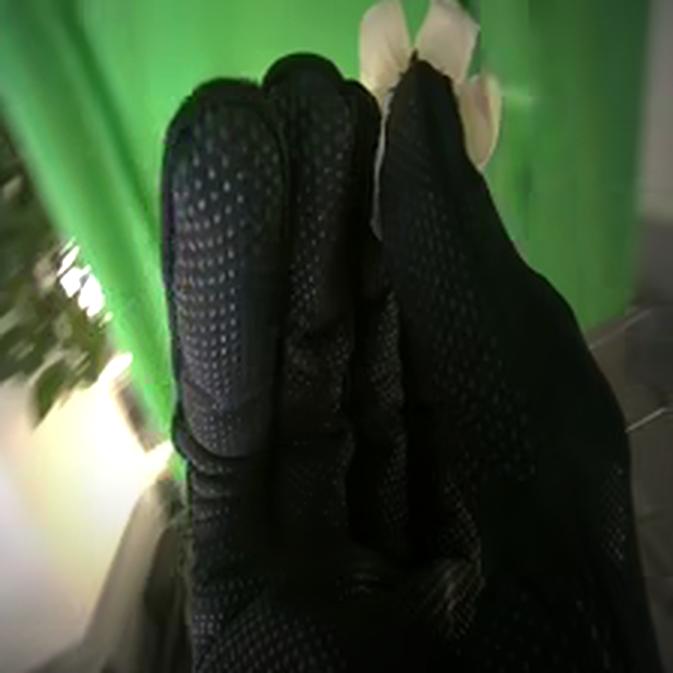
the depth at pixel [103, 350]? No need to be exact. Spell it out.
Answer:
Two hundred twenty-one centimetres.
